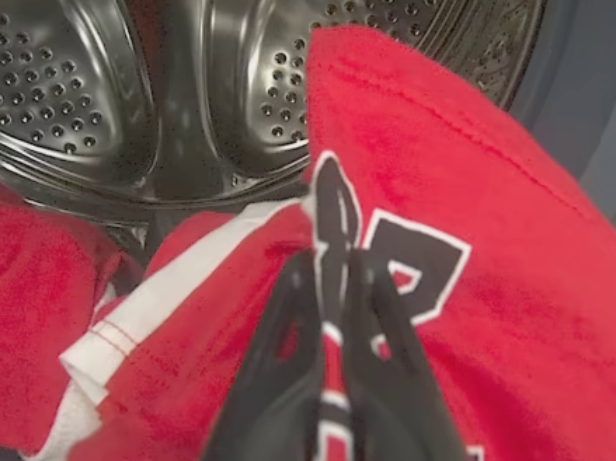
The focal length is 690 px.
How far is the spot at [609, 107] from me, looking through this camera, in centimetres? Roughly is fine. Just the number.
18
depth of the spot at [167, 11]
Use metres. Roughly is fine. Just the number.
0.51
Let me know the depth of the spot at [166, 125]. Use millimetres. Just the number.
558
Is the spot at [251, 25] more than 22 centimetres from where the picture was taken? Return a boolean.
True
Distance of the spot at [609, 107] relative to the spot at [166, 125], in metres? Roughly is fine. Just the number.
0.43
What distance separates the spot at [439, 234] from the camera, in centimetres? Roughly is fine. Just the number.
11
